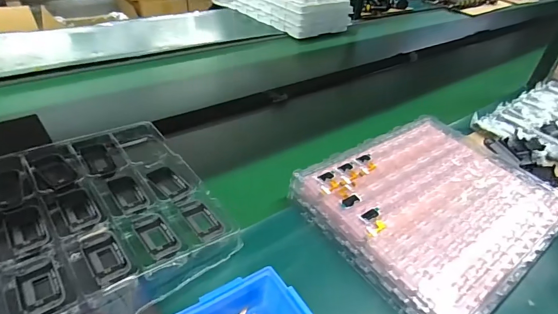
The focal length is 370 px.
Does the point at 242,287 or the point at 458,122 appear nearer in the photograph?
the point at 242,287

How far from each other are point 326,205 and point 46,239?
13.91 inches

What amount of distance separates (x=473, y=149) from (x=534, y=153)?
0.434 ft

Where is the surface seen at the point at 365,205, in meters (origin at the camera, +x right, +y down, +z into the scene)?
(0.128, 0.072, 0.535)

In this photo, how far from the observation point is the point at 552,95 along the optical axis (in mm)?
965

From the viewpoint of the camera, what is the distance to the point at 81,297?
1.218 feet

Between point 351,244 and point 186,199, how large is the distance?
23.7 centimetres

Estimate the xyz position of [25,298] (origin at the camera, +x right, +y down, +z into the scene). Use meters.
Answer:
(-0.255, 0.143, 0.377)

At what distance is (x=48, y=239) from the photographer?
1.434 ft

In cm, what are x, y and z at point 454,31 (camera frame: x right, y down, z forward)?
(84.1, -59.8, 171.1)

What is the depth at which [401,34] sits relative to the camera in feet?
5.18

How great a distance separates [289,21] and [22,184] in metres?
0.96

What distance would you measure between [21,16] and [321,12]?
1203 mm

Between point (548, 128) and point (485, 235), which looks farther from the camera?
point (548, 128)

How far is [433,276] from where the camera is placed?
1.494ft

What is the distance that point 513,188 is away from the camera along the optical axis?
610 mm

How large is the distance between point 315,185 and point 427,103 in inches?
25.93

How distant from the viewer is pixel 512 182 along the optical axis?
0.62 m

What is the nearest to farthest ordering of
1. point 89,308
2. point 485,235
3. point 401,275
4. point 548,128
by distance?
point 89,308 → point 401,275 → point 485,235 → point 548,128

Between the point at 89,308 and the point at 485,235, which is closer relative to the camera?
the point at 89,308

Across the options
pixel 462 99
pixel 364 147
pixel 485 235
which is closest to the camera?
pixel 485 235

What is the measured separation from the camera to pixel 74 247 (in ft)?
1.44

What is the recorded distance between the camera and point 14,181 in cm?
51.0
